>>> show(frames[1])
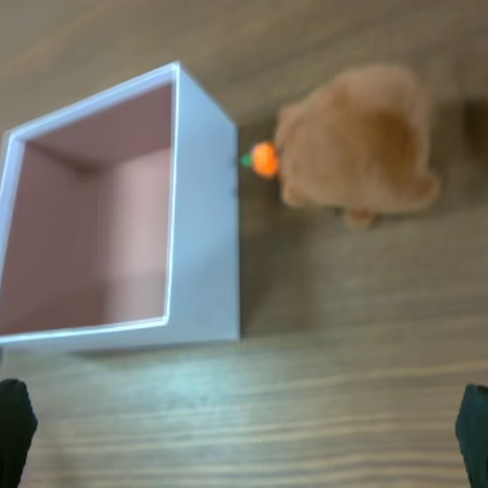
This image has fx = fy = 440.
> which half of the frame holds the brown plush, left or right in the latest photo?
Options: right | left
right
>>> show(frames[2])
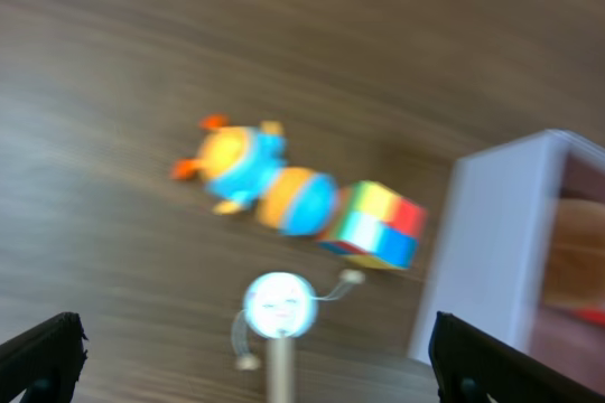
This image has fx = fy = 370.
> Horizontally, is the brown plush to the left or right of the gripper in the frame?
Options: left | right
right
